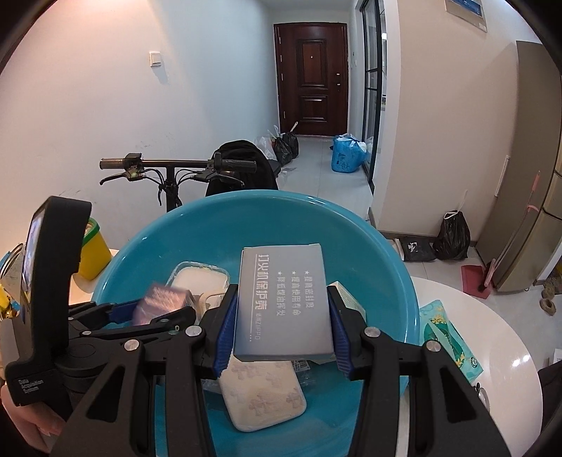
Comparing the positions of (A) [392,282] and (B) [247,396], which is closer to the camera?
(B) [247,396]

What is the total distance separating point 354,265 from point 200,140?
56.75 inches

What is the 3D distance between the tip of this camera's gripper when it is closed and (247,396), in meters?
0.114

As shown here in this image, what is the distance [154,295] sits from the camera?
0.620 feet

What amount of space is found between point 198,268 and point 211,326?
0.188 meters

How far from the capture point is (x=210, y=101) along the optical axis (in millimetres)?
1335

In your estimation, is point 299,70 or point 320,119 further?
point 320,119

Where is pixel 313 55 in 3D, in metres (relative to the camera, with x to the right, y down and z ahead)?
(0.543, -2.913, 2.566)

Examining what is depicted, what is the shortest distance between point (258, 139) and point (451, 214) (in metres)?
2.179

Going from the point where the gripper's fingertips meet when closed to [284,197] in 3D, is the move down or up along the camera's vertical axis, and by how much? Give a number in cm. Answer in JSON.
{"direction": "up", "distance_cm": 8.9}

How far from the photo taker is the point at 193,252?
30.2 cm

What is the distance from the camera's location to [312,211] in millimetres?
286

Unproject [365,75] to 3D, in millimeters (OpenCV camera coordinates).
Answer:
(1022, -1907, 1910)

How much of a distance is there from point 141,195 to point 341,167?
2049mm

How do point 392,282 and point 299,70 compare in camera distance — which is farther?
point 299,70

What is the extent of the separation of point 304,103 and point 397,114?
108.44 inches

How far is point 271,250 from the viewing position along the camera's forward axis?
125mm

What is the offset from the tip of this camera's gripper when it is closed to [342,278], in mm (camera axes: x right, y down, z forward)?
(75, 16, 123)

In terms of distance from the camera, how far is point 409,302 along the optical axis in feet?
0.520

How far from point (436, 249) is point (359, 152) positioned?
1388 mm

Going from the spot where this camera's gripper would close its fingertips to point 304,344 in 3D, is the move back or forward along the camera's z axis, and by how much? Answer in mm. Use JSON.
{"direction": "back", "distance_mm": 40}

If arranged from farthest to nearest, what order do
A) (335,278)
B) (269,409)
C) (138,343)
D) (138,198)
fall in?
1. (138,198)
2. (335,278)
3. (269,409)
4. (138,343)

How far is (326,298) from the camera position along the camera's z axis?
4.09 inches

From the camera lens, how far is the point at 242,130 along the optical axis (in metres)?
1.988

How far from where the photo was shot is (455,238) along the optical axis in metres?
1.100

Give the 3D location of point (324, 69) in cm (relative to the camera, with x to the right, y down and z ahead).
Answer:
(71.9, -269.8, 270.9)

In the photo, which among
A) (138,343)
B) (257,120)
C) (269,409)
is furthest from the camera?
(257,120)
